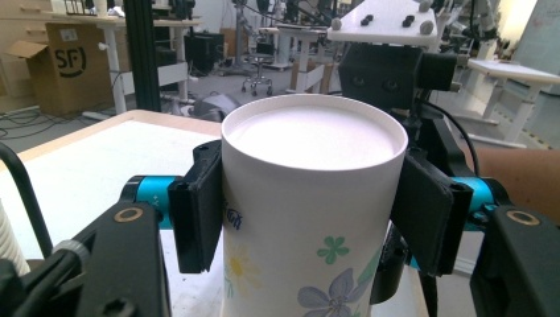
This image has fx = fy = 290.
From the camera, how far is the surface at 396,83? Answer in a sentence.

The depth of the surface at 396,83 is 153 millimetres.

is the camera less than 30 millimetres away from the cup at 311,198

Nope

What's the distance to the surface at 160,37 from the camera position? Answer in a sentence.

The camera sees the surface at 160,37 at a depth of 2586 millimetres.

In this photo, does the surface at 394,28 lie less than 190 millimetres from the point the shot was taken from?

Yep

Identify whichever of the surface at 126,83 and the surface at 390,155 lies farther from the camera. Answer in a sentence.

In terms of distance to the camera, between the surface at 126,83 and the surface at 390,155 the larger belongs to the surface at 126,83.

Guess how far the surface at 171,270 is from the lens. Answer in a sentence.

In camera coordinates, the surface at 171,270 has a depth of 258 millimetres.

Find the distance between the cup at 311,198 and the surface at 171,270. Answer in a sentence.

Between the cup at 311,198 and the surface at 171,270, the distance is 232 millimetres.

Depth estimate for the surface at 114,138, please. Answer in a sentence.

The camera is separated from the surface at 114,138 by 493 millimetres.

